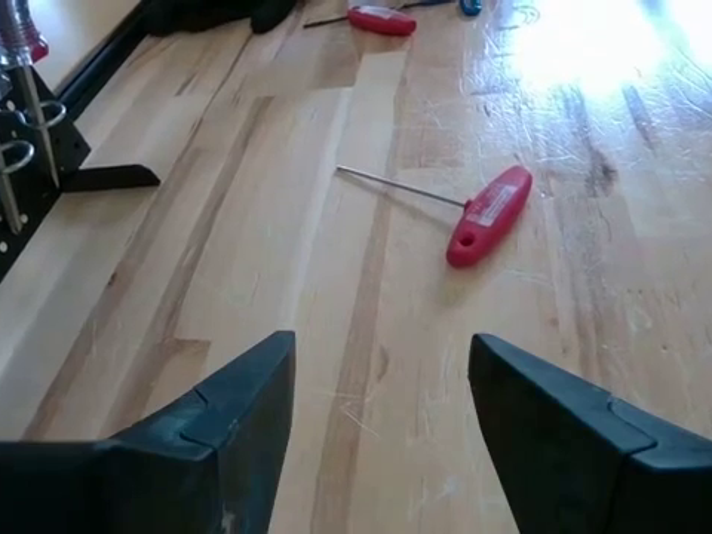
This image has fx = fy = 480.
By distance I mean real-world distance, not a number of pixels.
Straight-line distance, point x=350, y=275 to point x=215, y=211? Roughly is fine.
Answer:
5 inches
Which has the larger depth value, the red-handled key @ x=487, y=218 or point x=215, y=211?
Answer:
point x=215, y=211
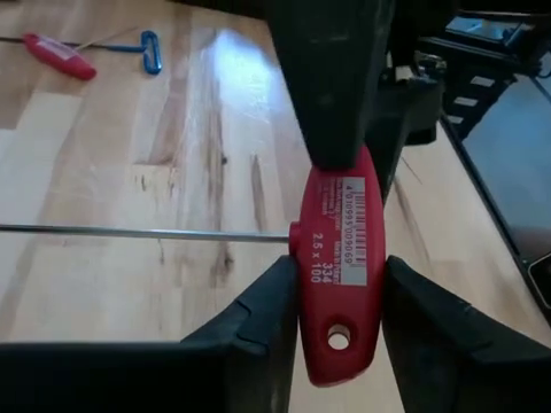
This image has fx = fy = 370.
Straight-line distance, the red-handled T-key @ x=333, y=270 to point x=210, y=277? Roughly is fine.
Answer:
8 inches
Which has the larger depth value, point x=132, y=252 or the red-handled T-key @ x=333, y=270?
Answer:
point x=132, y=252
